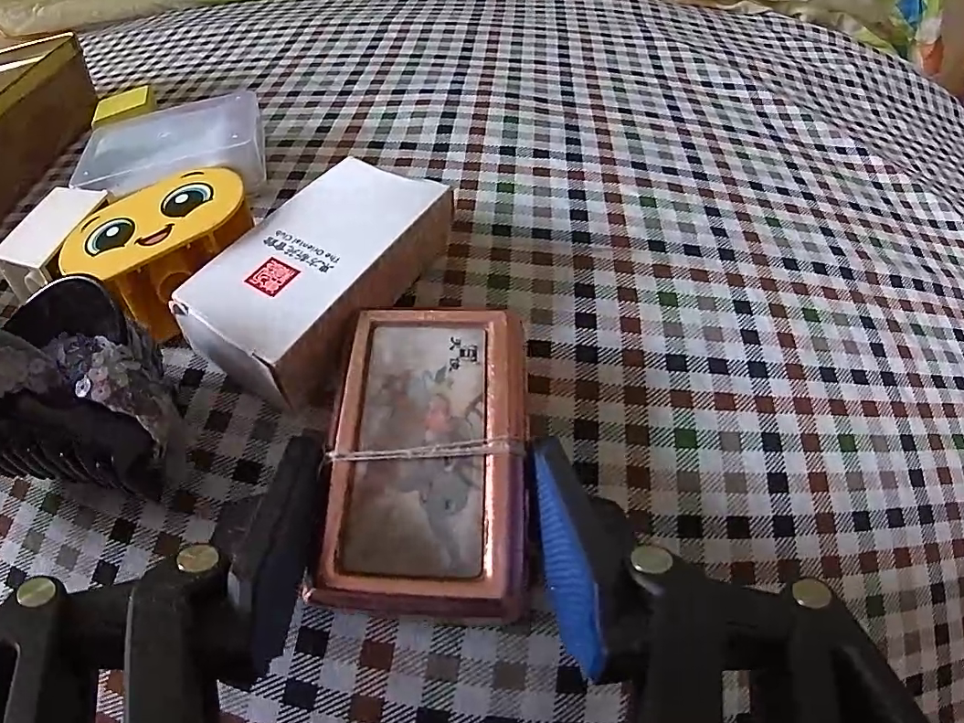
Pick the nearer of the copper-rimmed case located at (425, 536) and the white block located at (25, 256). The copper-rimmed case, by the look of it.
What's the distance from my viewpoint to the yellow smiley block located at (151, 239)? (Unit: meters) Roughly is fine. Close to 0.14m.
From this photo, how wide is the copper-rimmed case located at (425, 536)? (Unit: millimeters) About 38mm.
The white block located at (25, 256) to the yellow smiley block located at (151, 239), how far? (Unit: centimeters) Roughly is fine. They're about 5cm apart.
